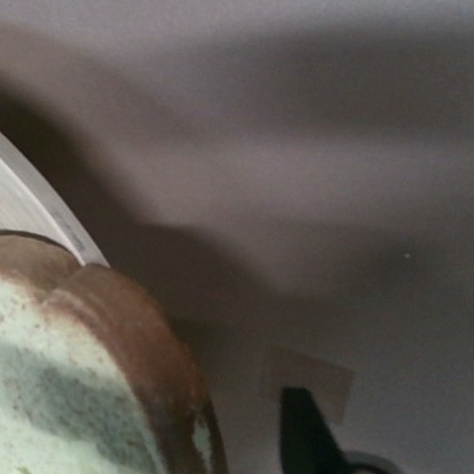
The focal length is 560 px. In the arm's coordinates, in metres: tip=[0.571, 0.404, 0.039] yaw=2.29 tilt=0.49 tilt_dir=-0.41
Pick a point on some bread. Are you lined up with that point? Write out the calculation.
Bread: pixel (97, 429)
Spot straight below the gripper: (133, 405)
Gap right in the picture ~ 0.000 m
Gap up in the picture ~ 0.006 m, ignoring height (the point only appears below the landing spot because of the viewpoint)
Picture right, in the arm's axes = (cos(yaw), sin(yaw)) = (cos(2.29), sin(2.29)) = (-0.659, 0.752)
Picture up, in the arm's axes = (-sin(yaw), cos(yaw)) = (-0.752, -0.659)
Move = gap right * picture right + gap up * picture up = 0.000 * (-0.659, 0.752) + 0.006 * (-0.752, -0.659) = (-0.005, -0.004) m
Target = tip + move = (0.571, 0.404) + (-0.005, -0.004) = (0.566, 0.400) m
Distance to move = sqrt((-0.005)**2 + (-0.004)**2) = 0.006 m
Lined up (within 0.02 m)? 0.006 < 0.02, so yes
